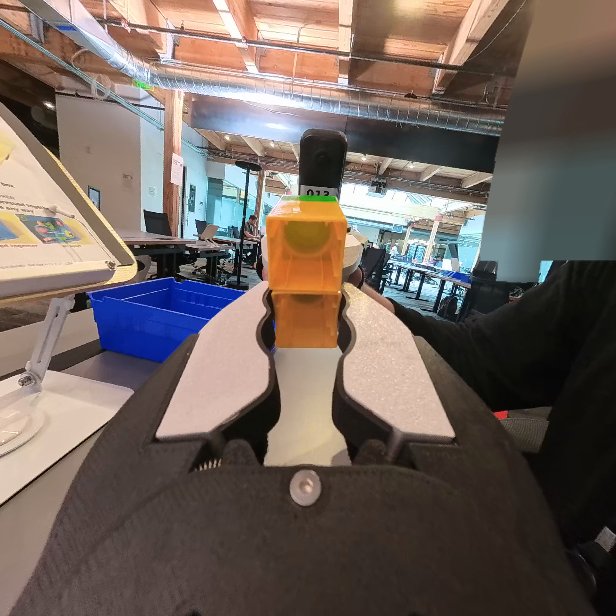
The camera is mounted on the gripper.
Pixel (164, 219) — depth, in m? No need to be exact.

About 3.5 m.

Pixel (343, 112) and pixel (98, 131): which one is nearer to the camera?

Pixel (343, 112).

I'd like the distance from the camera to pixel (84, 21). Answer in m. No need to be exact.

About 2.6 m.

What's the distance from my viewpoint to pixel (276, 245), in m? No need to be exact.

About 0.1 m.

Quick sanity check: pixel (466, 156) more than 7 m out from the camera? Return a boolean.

False

